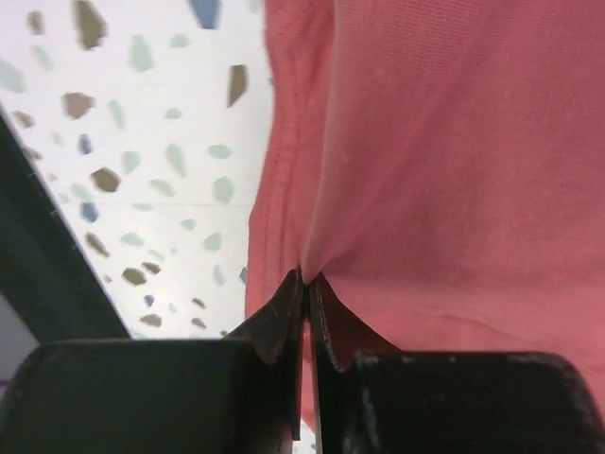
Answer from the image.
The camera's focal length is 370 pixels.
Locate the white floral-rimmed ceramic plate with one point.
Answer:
no white floral-rimmed ceramic plate in this image
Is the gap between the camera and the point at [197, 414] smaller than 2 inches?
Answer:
yes
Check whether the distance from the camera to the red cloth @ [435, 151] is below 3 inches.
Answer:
no
